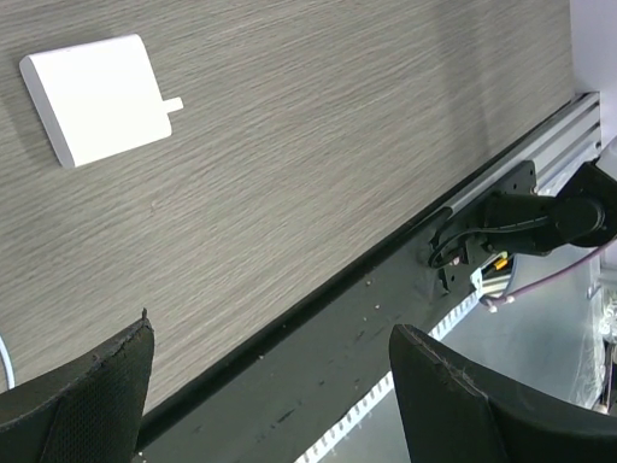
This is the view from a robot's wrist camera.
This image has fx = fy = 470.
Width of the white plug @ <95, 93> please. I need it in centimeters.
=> 6.0 centimeters
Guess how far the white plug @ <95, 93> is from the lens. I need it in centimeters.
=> 23.0 centimeters
